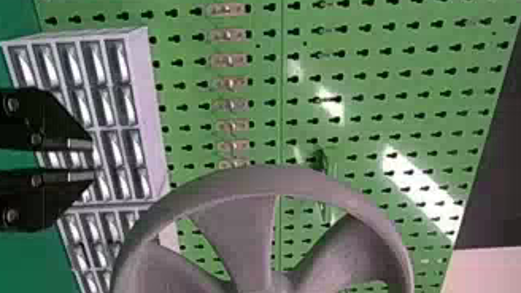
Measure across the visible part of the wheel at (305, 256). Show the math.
Actual span ≈ 25.3 cm
Opposite edges: (119, 256), (407, 256)
Span in pixels = 407 − 119 = 288 px
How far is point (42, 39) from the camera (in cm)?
58.9
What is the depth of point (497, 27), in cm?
70.9
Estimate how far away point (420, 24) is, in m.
0.706
